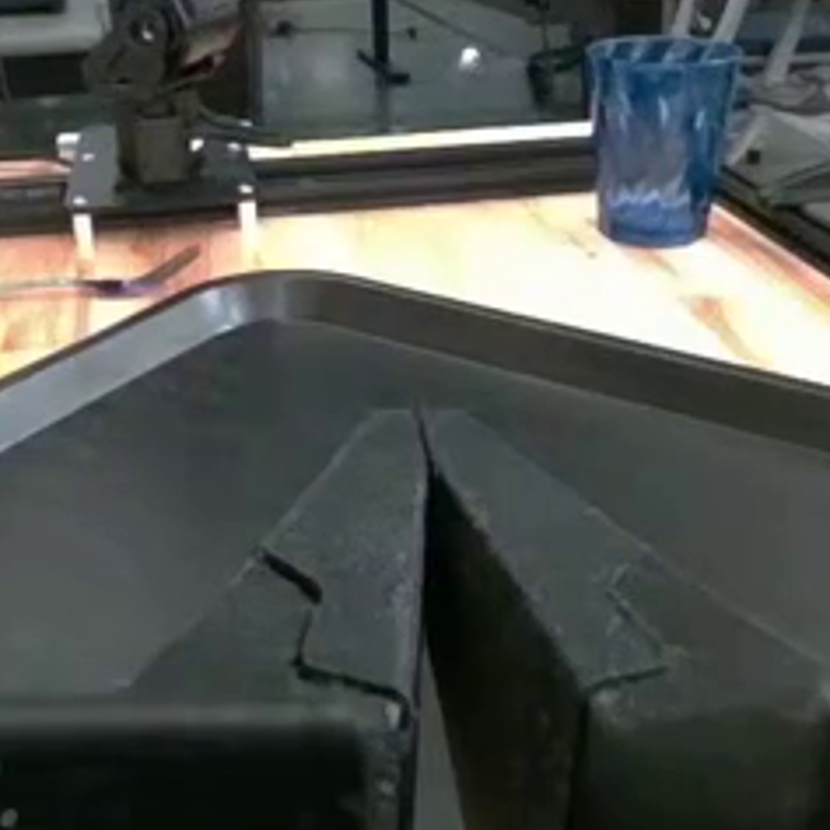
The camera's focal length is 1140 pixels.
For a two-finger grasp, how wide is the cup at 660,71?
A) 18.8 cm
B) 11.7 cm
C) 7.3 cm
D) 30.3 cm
C
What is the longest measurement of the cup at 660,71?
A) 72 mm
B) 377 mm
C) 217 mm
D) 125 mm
D
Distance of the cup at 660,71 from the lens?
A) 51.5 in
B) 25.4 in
B
